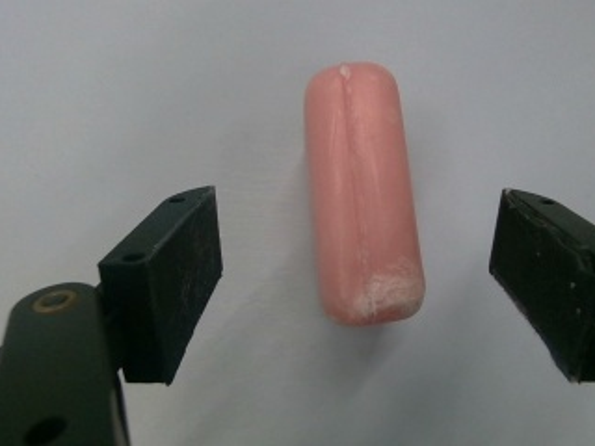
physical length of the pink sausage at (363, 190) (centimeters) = 8
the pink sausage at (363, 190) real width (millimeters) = 29
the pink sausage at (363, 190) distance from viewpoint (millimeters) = 112
